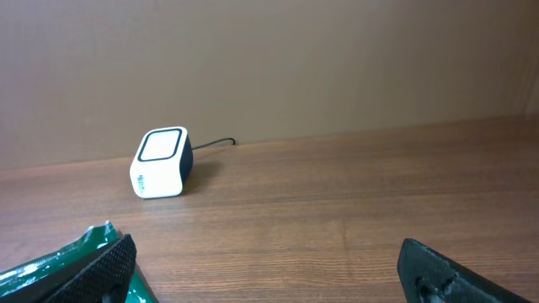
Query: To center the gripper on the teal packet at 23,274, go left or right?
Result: Left.
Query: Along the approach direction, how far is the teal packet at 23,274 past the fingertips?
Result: ~16.3 cm.
